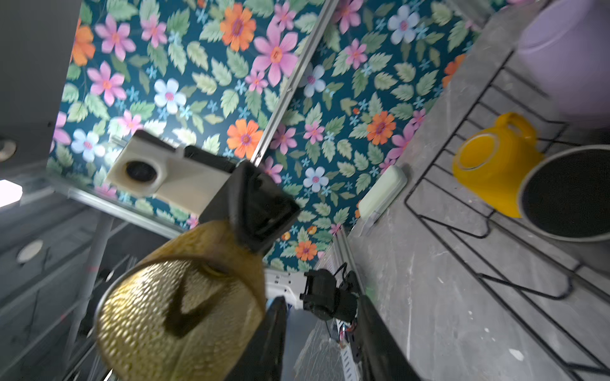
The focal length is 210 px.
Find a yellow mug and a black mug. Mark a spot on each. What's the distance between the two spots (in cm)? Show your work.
Yellow mug: pixel (491, 161), depth ≈ 24.7 cm
Black mug: pixel (567, 194), depth ≈ 17.6 cm
Gap in the image plane ≈ 3.4 cm
Depth gap = 24.7 - 17.6 = 7.1 cm
Total distance = √(gap in the image plane² + depth gap²) = √(3.4² + 7.1²) = 7.9 cm
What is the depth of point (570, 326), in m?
0.224
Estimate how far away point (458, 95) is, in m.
0.544
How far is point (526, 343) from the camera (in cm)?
24.7
